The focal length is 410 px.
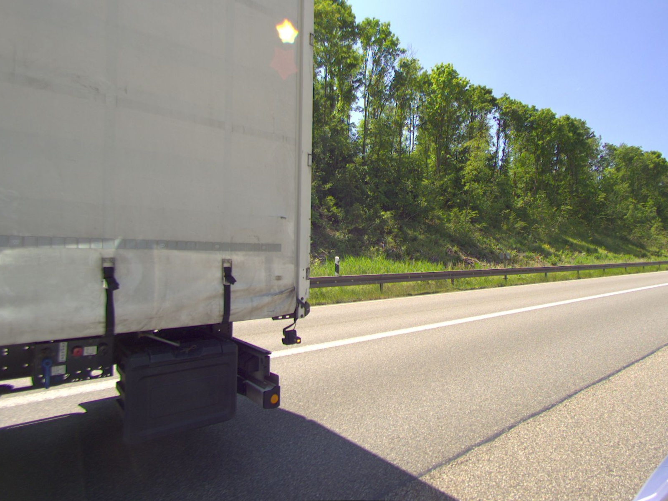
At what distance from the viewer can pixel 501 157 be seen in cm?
7432

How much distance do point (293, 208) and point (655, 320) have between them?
100 feet

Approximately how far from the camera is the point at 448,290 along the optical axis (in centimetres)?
1507

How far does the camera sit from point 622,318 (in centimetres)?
877

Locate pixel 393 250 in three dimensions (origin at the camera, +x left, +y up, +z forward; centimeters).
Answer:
(-516, 0, 3567)

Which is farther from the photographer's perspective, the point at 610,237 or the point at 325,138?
the point at 610,237

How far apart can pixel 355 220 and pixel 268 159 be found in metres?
13.0

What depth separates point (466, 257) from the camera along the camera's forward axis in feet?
134

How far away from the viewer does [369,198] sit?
143ft

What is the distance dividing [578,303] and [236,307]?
9332 millimetres

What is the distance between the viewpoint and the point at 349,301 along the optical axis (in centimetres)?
1232

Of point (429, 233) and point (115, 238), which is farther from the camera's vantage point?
point (429, 233)

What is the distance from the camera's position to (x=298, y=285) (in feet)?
38.2

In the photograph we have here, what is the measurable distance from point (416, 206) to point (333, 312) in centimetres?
4114

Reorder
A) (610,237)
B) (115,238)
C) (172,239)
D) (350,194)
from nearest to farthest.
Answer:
1. (115,238)
2. (172,239)
3. (350,194)
4. (610,237)

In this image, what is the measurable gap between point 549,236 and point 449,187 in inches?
645

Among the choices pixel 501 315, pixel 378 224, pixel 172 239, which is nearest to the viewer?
pixel 172 239

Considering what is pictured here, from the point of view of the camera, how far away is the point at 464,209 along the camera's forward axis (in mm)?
58433

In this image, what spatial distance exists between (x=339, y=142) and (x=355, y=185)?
39018mm

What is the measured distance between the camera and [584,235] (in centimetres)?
7307

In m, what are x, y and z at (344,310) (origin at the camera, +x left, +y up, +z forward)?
(-0.27, -1.41, 10.11)

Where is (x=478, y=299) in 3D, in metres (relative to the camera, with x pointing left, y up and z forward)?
(-4.33, -1.43, 12.23)

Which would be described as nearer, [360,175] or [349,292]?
[349,292]
